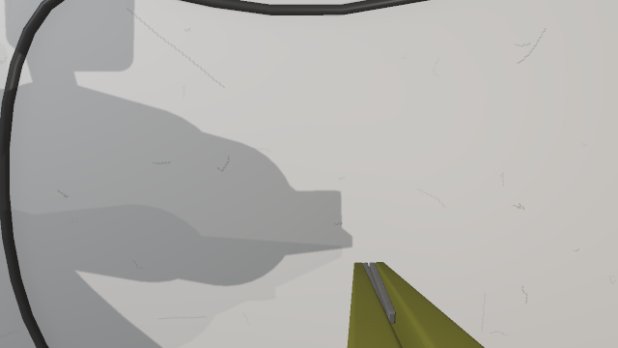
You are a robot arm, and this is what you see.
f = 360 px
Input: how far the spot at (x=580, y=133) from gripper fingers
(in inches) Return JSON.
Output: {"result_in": 4.3}
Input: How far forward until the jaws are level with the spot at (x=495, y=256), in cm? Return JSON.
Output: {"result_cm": 1.9}
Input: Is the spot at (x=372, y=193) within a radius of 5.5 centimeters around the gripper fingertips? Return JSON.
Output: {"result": true}
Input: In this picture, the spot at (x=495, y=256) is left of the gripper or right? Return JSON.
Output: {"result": "right"}
